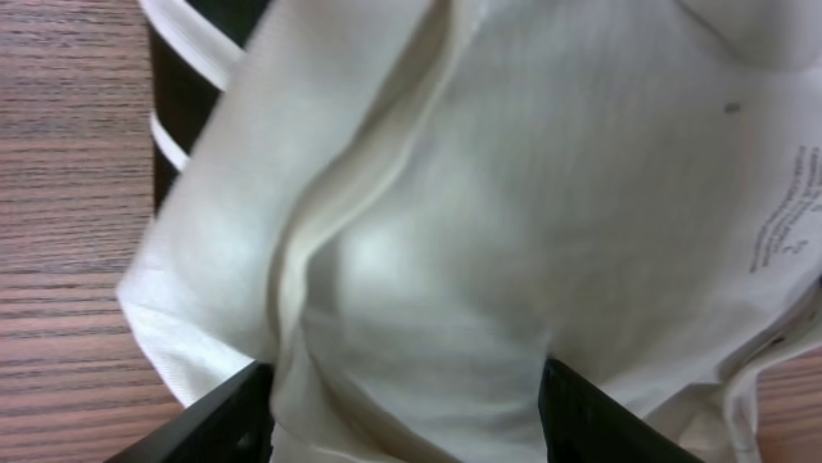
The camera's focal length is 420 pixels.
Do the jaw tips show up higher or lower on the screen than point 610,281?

Lower

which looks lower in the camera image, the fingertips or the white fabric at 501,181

The fingertips

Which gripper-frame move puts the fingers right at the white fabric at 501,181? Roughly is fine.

Right by 1 inch, up by 2 inches, forward by 0 inches

